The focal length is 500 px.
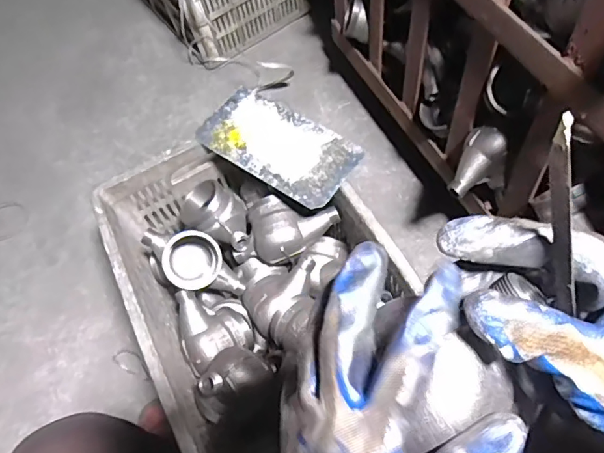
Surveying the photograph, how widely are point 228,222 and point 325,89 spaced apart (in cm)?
52.3

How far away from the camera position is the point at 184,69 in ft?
3.97

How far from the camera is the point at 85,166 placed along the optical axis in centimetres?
109.4

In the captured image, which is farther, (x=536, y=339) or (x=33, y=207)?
(x=33, y=207)

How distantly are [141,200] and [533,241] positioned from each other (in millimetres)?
658

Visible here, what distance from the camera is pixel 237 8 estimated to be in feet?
3.69

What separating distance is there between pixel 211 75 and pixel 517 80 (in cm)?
76.4

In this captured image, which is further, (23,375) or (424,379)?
(23,375)

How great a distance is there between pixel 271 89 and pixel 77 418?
88.8cm

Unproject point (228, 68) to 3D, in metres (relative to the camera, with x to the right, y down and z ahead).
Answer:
(-0.174, -0.375, 1.188)

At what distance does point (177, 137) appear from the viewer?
43.64 inches

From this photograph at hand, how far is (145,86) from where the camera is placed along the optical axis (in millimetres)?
1201

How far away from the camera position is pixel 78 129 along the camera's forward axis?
3.767 feet

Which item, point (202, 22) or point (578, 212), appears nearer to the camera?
point (578, 212)

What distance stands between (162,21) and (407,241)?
2.827 ft

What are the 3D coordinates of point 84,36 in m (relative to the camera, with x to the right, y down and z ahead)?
(-0.565, -0.494, 1.298)

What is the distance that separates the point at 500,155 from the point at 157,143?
73.2 cm

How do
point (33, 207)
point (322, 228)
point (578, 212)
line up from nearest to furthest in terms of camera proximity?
1. point (578, 212)
2. point (322, 228)
3. point (33, 207)

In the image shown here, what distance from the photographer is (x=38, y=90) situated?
1.21m

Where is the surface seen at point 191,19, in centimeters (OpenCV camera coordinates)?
(-23.9, -44.5, 107.6)

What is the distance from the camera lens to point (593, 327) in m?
0.21

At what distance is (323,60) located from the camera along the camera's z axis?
117.7 cm

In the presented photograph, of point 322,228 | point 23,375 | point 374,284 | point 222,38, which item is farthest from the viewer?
point 222,38
